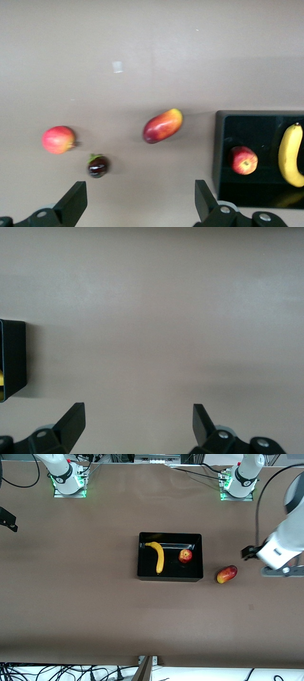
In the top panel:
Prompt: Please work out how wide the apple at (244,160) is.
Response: Approximately 6.7 cm.

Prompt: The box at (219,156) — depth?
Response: Approximately 44.5 cm.

